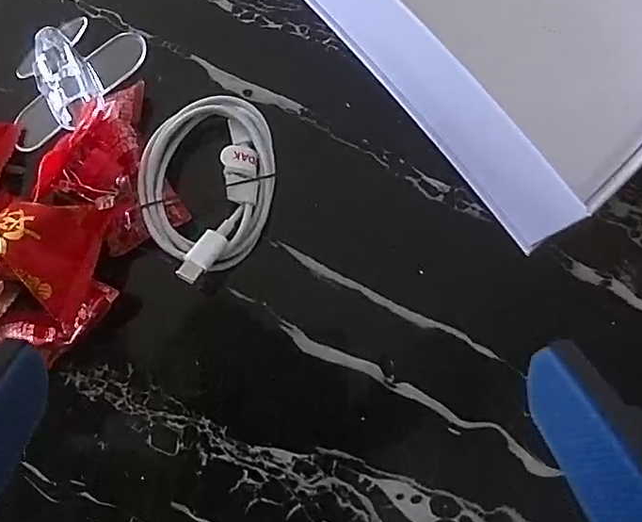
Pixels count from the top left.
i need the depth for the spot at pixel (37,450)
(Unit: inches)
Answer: 8.4 in
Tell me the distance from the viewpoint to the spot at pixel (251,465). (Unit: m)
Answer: 0.219 m
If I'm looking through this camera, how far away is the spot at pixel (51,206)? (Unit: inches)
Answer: 7.9 in
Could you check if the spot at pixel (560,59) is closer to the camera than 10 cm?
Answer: no
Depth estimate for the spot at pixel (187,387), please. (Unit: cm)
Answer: 22.3 cm
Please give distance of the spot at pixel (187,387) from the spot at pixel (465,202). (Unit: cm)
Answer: 13.7 cm
